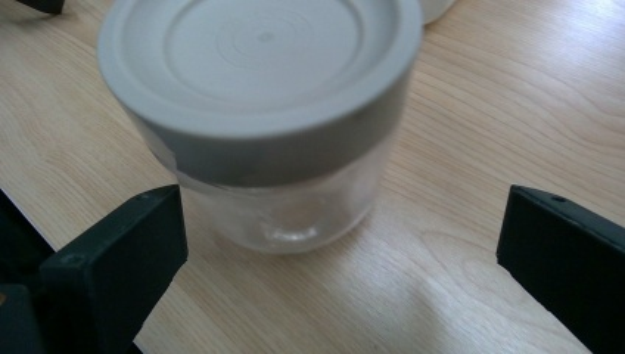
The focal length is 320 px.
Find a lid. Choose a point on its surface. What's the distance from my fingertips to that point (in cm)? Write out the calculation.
Where the fingertips would meet: at (337, 195), depth: about 11.2 cm
Lid: at (243, 71), depth: about 7.7 cm
Ahead = object depth - fingertip depth = 7.7 - 11.2 = -3.5 cm
Right of the fingertips: about -2.5 cm
Down from the fingertips: about -3.2 cm
Straight-line distance = sqrt(ahead^2 + right^2 + down^2) = sqrt((-3.5)^2 + (-2.5)^2 + (-3.2)^2) = 5.4 cm
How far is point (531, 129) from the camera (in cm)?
16.5
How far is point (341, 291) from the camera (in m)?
0.13
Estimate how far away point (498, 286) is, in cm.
12.7
